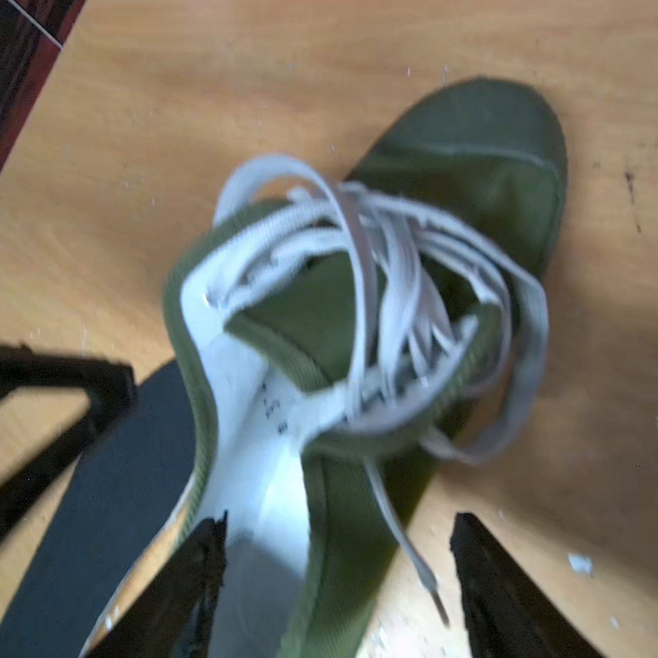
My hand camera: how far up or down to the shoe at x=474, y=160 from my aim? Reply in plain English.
Looks like 7.6 cm up.
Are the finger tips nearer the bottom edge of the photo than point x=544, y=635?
No.
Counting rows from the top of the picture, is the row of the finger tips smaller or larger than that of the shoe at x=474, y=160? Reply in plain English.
The row number is larger for the finger tips.
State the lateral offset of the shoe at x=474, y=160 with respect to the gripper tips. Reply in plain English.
6.4 cm to the right, approximately.
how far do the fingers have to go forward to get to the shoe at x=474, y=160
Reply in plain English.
Around 11.4 cm to go.
